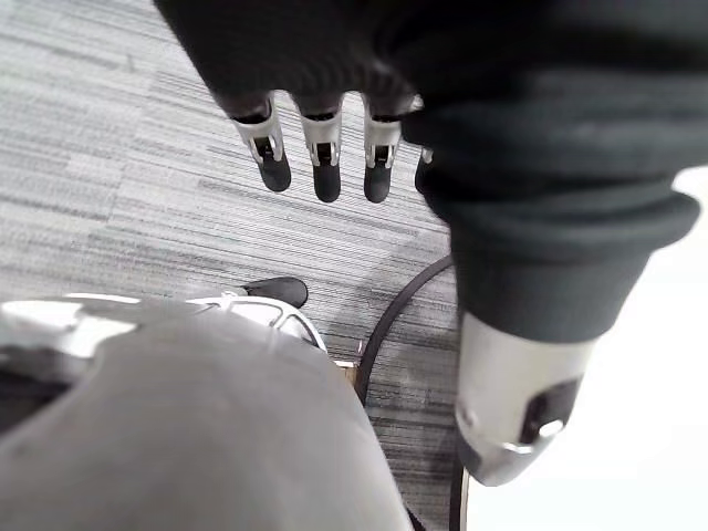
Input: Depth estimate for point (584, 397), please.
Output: Looks like 0.274 m.
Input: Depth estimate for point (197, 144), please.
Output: About 0.611 m.
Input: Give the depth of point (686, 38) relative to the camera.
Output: Maybe 0.040 m.
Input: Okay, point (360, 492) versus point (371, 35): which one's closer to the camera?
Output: The nearer one is point (371, 35).
